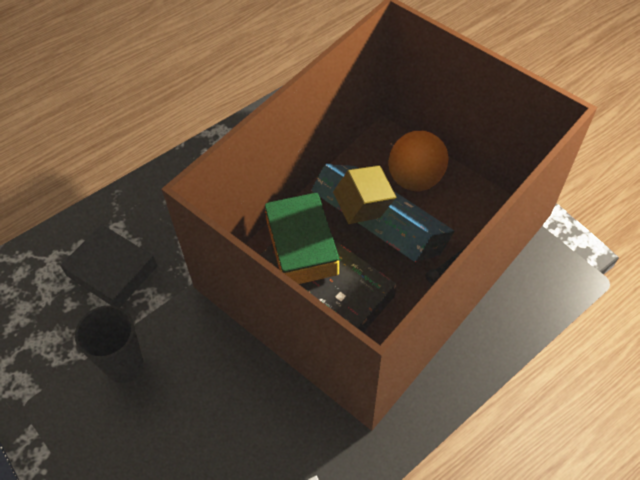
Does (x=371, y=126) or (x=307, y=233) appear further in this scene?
(x=371, y=126)

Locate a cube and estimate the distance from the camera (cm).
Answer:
(364, 194), 89.4 cm

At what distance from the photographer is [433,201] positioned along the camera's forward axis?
106.1cm

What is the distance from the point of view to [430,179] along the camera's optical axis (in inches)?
40.19

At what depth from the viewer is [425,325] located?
788 mm

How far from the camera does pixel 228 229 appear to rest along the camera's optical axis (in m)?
0.97

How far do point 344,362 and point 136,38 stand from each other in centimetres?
160.5

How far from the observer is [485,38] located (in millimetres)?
2105

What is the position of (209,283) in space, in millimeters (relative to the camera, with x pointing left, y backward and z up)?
(137, -934, -54)

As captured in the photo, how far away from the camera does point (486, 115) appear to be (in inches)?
38.94

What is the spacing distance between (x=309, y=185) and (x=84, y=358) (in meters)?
0.38

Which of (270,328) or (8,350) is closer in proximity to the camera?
(270,328)

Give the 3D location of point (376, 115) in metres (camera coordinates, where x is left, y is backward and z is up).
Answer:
(-0.085, -1.134, 0.187)

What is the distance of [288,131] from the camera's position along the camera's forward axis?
947 millimetres

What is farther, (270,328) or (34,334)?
(34,334)

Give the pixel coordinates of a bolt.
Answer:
(440, 270)

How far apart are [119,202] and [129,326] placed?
0.817 ft

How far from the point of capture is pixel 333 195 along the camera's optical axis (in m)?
0.98

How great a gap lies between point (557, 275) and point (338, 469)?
1.270 feet
